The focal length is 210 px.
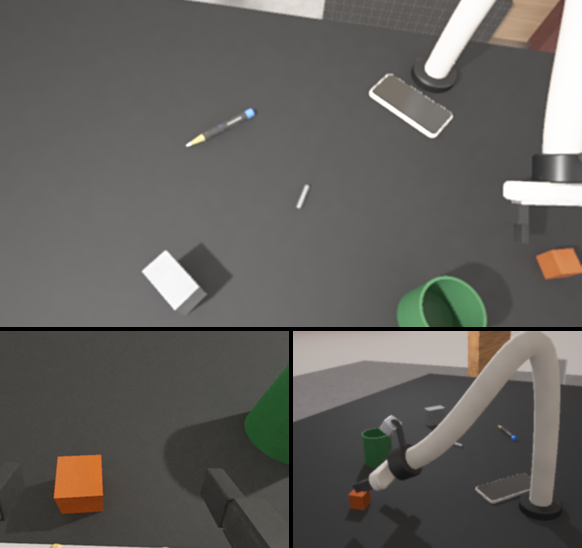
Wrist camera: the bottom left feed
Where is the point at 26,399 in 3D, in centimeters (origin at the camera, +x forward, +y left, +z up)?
(24.0, 14.2, 4.8)

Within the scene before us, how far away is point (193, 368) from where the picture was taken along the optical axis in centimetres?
31.9

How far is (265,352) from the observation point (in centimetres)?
36.7

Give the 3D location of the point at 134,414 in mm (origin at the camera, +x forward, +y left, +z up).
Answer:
(250, 12, 29)

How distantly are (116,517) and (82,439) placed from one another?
0.087 meters

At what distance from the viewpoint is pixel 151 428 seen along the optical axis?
24.0cm

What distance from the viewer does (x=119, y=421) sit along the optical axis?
0.787 ft

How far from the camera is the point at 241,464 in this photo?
8.99 inches

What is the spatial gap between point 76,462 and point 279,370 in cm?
32.3

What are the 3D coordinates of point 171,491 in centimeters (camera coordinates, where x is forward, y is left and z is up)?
(19.8, -2.3, -4.7)

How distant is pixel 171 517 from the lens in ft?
0.603

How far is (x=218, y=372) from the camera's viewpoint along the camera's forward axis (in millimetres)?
320

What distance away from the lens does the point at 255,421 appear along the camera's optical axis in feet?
0.791

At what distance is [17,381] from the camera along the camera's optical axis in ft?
0.840
